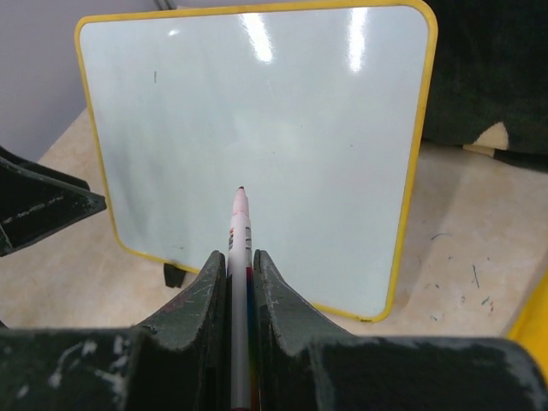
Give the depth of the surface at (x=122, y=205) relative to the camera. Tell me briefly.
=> Looks like 44.8 centimetres.
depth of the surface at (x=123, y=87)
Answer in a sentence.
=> It's 37.5 centimetres away.
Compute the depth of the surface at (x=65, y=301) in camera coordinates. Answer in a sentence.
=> It's roughly 49.6 centimetres from the lens.
